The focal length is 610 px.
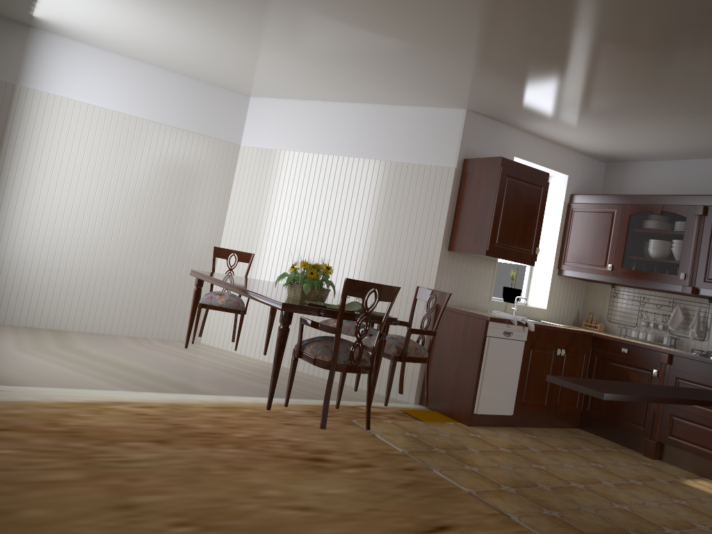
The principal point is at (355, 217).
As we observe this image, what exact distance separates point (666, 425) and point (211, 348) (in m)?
3.83

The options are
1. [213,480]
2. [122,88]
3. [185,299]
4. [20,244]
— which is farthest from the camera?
[185,299]

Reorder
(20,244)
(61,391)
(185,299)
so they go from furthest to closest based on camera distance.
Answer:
(185,299) → (20,244) → (61,391)

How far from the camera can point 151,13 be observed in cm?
423

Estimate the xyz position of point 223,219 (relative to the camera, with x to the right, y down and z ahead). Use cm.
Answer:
(-129, 2, 598)

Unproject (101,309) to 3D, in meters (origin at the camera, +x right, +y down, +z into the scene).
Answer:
(-2.25, 0.81, 5.42)

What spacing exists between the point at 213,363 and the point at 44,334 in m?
1.36

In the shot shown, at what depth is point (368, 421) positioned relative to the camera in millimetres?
3140

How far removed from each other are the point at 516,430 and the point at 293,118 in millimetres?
3345

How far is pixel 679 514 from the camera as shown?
11.0 feet

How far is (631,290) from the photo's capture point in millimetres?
5599

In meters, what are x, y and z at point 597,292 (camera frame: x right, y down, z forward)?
(2.32, 0.71, 5.89)

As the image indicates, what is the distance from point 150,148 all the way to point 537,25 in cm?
368

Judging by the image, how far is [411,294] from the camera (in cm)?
508

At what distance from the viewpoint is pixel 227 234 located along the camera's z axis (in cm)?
596

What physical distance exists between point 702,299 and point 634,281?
1.82 feet

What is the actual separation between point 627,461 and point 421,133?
9.64 feet

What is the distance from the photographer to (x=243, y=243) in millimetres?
5866

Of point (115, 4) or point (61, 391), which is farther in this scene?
point (115, 4)

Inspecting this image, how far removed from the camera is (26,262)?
510cm

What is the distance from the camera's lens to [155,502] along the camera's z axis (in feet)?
7.63

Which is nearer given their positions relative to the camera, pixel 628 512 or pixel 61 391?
pixel 628 512

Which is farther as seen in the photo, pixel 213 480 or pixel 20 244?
pixel 20 244
